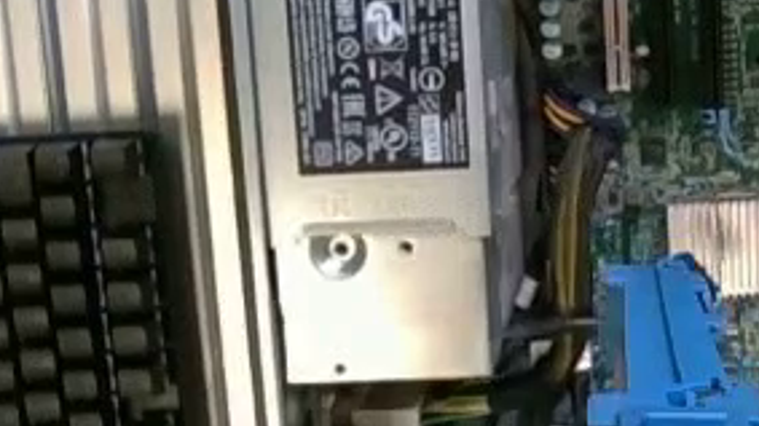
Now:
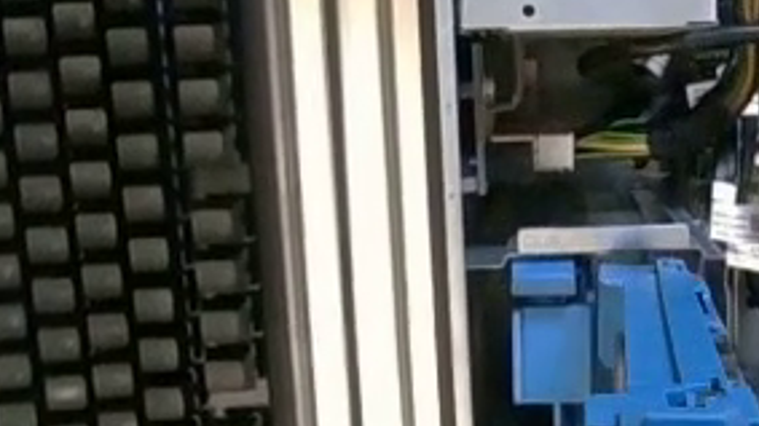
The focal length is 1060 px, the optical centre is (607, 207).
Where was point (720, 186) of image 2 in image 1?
out of view
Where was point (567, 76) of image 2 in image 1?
hidden
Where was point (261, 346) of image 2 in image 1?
out of view
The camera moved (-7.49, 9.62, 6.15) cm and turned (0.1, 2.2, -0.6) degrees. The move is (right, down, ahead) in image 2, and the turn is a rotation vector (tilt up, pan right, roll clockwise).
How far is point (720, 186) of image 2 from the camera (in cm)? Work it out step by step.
Match in image 1: out of view, so can't triangulate
Depth: about 35.6 cm
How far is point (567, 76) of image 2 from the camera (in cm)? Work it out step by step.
Match in image 1: hidden, so can't triangulate
Depth: about 40.4 cm
